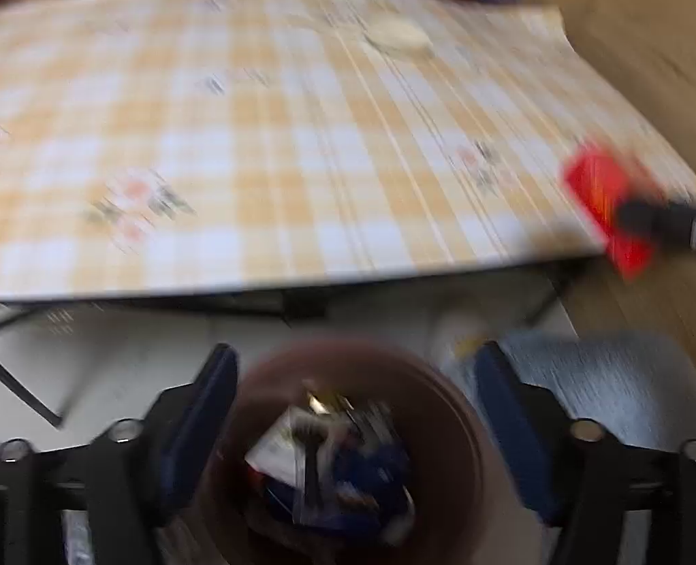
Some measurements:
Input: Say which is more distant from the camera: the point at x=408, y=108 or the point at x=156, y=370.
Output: point at x=156, y=370
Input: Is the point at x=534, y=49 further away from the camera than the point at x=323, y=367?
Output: Yes
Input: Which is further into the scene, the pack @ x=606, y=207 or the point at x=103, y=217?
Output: point at x=103, y=217
